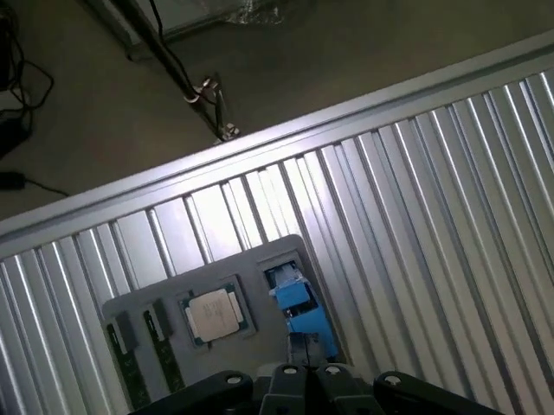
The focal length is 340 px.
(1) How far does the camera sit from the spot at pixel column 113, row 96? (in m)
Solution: 1.194 meters
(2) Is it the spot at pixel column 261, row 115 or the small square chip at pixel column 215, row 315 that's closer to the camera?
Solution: the small square chip at pixel column 215, row 315
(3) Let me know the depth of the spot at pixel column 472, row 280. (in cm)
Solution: 33.5 centimeters
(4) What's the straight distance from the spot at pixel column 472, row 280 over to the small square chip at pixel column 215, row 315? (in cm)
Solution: 25.3 centimeters
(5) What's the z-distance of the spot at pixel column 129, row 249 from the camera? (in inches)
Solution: 13.3 inches
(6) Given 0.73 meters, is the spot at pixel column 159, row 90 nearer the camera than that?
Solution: no
